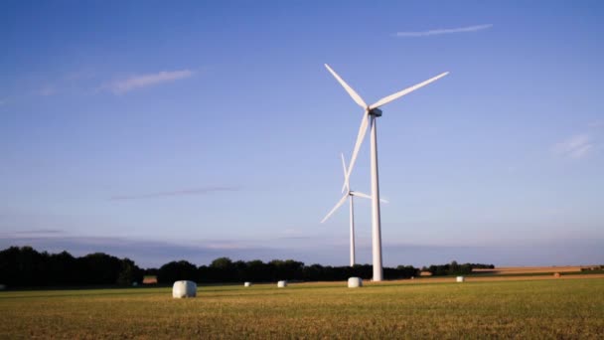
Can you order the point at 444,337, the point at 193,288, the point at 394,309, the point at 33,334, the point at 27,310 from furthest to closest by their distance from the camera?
the point at 193,288
the point at 27,310
the point at 394,309
the point at 33,334
the point at 444,337

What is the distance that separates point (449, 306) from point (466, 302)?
2816 mm

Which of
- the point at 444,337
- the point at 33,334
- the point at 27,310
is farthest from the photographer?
the point at 27,310

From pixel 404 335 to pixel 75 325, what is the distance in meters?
12.6

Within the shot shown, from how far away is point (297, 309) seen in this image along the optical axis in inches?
1072

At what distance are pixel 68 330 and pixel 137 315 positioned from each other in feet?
19.8

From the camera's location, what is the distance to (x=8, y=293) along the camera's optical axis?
70.6 meters

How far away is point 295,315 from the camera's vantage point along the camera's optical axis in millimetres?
23859

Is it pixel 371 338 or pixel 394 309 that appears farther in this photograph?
pixel 394 309

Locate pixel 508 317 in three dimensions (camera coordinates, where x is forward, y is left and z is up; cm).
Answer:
(2048, -697, -499)

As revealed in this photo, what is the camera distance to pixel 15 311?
3200 cm

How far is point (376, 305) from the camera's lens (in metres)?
28.3

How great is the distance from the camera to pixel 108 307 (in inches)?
1313

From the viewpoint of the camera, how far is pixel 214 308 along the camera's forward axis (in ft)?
98.3

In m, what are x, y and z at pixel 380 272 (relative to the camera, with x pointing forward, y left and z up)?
(73.44, -9.57, -12.46)

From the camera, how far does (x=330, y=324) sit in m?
19.8

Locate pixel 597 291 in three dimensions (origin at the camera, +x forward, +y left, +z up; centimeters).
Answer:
(3559, -1736, -715)

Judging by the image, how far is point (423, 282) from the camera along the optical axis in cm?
7525

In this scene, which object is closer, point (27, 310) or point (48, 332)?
point (48, 332)

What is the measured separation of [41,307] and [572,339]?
98.8ft

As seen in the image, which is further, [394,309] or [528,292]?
[528,292]

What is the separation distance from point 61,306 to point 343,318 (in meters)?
21.2

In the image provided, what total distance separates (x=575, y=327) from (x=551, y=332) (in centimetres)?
142
